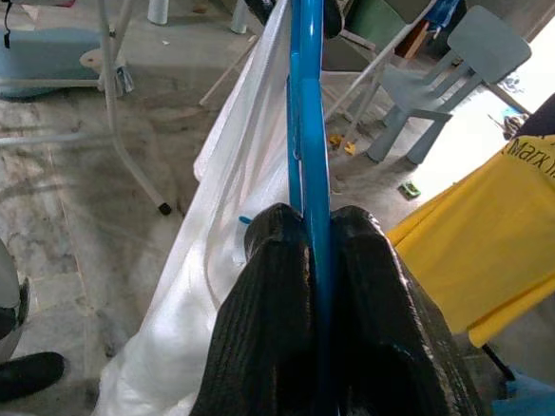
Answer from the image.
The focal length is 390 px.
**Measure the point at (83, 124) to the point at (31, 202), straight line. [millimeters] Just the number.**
318

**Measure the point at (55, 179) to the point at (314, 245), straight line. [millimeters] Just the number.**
1111

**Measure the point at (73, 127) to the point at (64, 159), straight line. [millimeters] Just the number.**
133

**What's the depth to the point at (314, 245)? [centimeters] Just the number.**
7.6

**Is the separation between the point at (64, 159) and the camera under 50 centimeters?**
no

